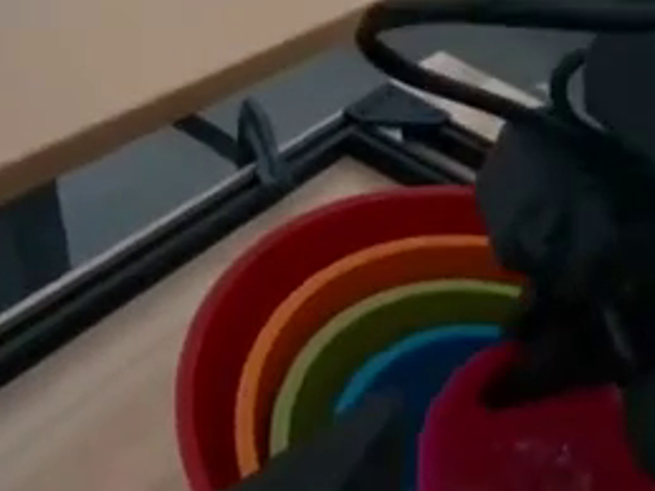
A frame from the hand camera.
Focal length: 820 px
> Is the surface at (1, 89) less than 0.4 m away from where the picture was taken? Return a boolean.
False
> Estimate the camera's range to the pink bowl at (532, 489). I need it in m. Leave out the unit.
0.33
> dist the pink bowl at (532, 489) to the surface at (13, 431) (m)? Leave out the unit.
0.26
